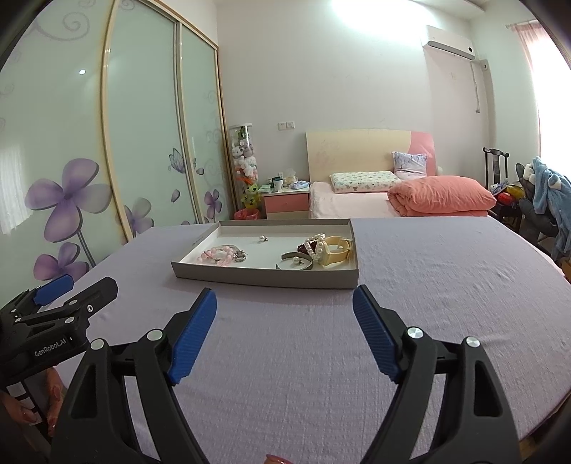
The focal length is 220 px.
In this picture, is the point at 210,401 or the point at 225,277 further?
the point at 225,277

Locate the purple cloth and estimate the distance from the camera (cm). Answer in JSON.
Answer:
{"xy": [445, 285], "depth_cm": 27.2}

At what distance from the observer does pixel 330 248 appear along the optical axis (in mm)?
428

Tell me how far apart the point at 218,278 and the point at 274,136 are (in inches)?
85.52

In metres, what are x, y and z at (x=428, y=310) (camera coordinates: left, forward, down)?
(-0.195, 0.238, 0.106)

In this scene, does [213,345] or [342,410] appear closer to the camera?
[342,410]

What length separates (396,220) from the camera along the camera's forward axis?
1.742ft

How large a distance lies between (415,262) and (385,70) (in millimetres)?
2501

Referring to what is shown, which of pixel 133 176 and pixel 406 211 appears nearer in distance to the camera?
pixel 133 176

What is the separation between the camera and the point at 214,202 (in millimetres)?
2014

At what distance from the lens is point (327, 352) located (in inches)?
8.43

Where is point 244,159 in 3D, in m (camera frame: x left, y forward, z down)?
(0.416, 2.159, -0.740)

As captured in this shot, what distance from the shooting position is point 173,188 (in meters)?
1.403

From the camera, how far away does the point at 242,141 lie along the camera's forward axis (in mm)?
2088

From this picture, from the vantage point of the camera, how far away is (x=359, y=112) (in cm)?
201.5

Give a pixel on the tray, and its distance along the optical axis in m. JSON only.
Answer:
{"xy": [264, 278], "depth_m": 0.330}

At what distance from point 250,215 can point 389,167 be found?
1569 mm

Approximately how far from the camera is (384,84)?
184.2 centimetres

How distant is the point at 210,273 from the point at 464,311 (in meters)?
0.399
